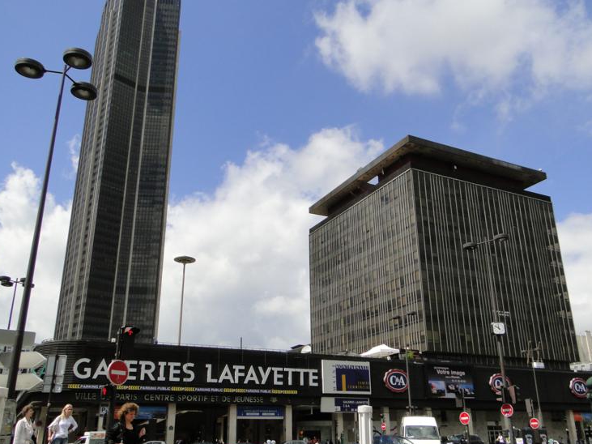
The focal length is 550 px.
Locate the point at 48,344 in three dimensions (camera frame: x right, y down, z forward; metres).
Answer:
(-19.35, 9.60, 42.98)

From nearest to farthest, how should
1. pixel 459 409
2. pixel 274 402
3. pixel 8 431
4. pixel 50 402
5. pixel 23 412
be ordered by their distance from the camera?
pixel 8 431 → pixel 23 412 → pixel 50 402 → pixel 274 402 → pixel 459 409

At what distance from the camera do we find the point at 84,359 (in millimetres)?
41663

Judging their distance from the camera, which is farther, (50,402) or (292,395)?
(292,395)

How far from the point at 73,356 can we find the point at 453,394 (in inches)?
1454

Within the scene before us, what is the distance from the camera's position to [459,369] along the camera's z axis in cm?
5803

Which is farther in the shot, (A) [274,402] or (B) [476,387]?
(B) [476,387]

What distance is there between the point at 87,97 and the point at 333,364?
41.3m

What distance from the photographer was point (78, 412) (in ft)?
141

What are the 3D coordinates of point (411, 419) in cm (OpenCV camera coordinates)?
(686, 1169, 3234)

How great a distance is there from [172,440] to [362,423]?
38056 millimetres

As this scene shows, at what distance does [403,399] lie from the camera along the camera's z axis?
53.9 meters

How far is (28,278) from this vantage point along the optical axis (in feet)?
43.7

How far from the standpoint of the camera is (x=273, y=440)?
162 ft

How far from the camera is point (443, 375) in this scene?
185ft

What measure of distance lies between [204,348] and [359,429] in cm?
3885

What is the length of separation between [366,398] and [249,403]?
11.8m

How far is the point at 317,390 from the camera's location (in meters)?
50.2

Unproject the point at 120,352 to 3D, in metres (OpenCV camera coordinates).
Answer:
(-4.39, 3.25, 13.73)

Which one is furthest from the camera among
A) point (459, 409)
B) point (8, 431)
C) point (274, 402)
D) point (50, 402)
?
point (459, 409)

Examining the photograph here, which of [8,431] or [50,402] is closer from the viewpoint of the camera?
[8,431]

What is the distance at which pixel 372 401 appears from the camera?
52.3 m

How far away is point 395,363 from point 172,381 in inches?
887
